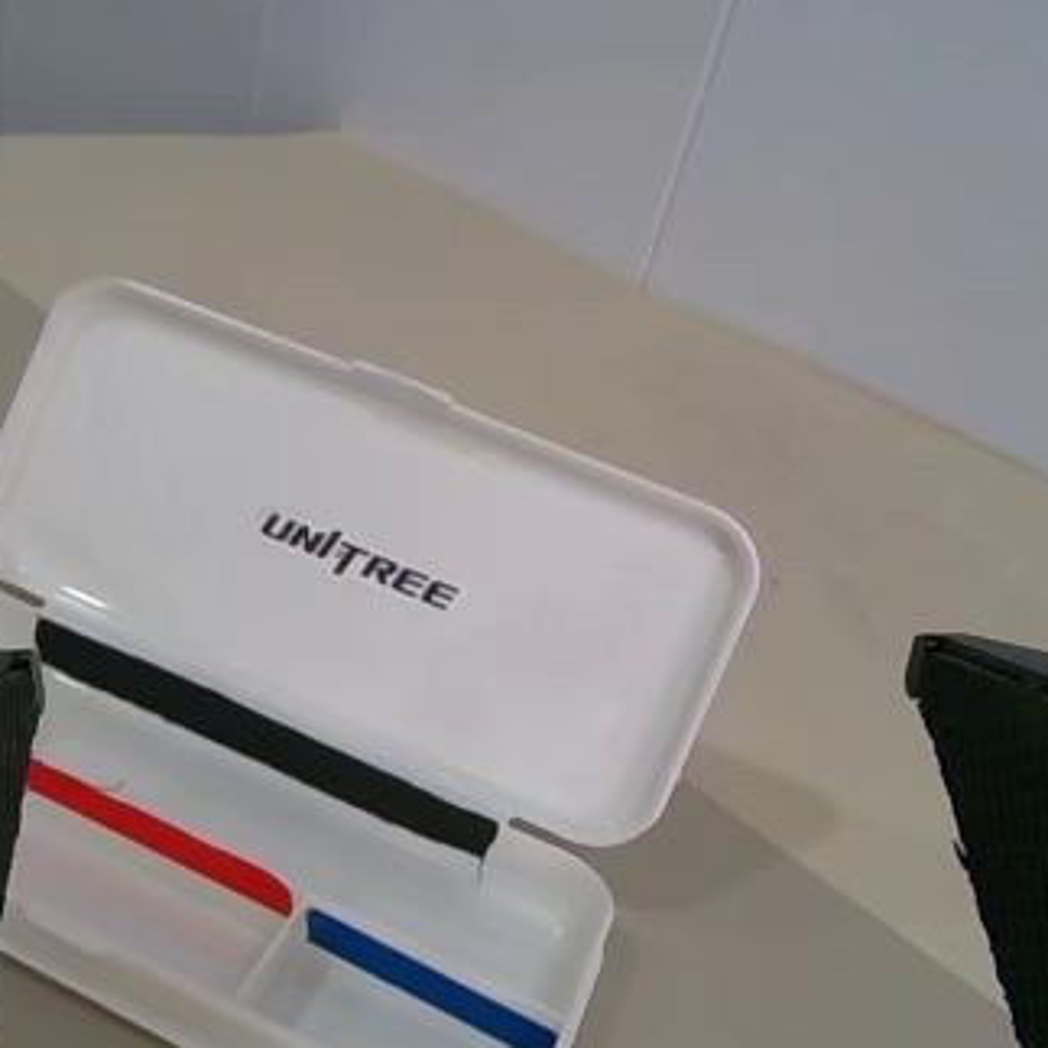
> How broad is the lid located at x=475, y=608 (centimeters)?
8.3 centimeters.
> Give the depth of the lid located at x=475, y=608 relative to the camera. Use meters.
0.293 meters.
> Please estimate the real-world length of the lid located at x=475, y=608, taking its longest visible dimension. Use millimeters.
180 millimeters.
